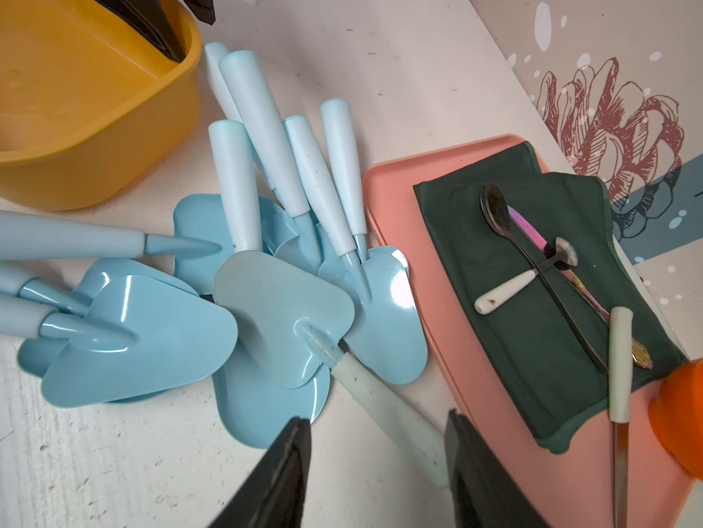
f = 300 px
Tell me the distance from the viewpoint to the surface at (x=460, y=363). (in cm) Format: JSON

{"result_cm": 24.5}

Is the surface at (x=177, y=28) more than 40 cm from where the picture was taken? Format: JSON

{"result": false}

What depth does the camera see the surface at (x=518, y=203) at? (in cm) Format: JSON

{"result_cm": 32.6}

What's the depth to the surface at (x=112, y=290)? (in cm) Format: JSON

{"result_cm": 18.6}

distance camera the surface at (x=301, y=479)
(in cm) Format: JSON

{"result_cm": 8.8}

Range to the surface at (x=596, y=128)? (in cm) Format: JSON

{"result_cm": 40.6}

